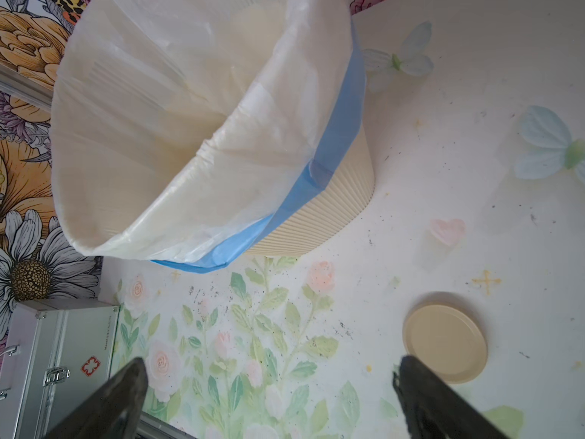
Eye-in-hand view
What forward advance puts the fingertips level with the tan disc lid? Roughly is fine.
approximately 15 cm
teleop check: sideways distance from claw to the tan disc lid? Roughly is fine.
right by 20 cm
